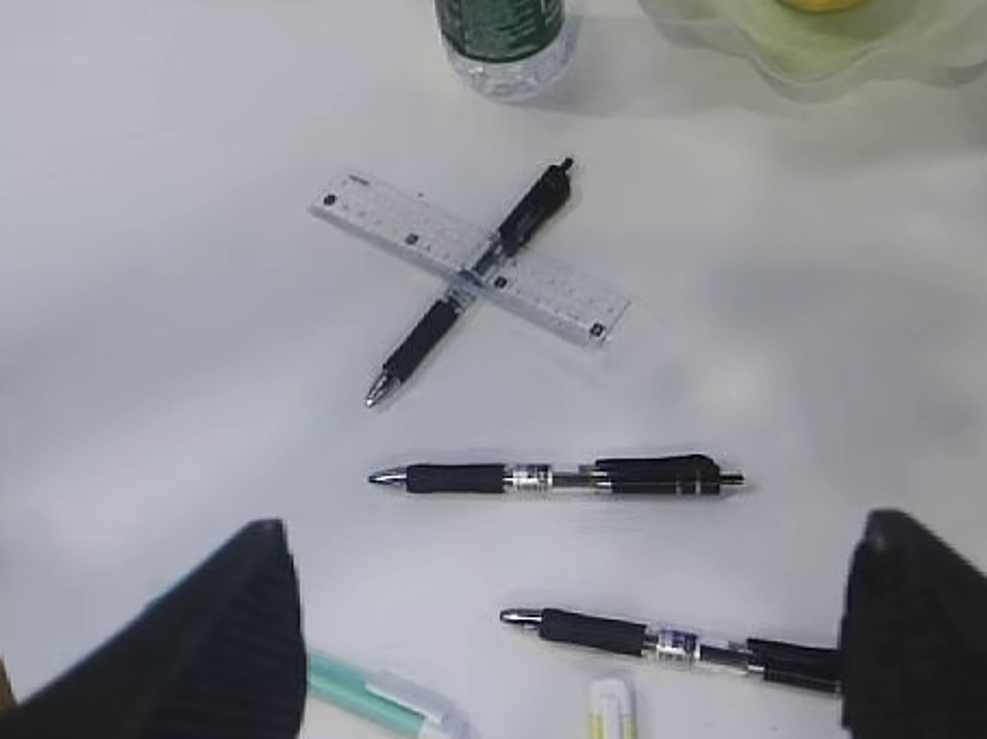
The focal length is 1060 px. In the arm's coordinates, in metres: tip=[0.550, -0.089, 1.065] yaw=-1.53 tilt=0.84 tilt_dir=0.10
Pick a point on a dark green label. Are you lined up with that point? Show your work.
Dark green label: at (501, 16)
Where the gripper would land if it went straight down: (603, 709)
Error right in the picture ≈ -0.036 m
Error up in the picture ≈ 0.285 m
Picture right, in the arm's axes = (cos(yaw), sin(yaw)) = (cos(-1.53), sin(-1.53)) = (0.041, -0.999)
Picture up, in the arm's axes = (-sin(yaw), cos(yaw)) = (0.999, 0.041)
Move = error right * picture right + error up * picture up = -0.036 * (0.041, -0.999) + 0.285 * (0.999, 0.041) = (0.283, 0.048) m
Goal = tip + move = (0.550, -0.089) + (0.283, 0.048) = (0.833, -0.041) m
Length of the move = sqrt(0.283^2 + 0.048^2) = 0.287 m
Lined up (within 0.02 m)? 0.287 >= 0.02, so no
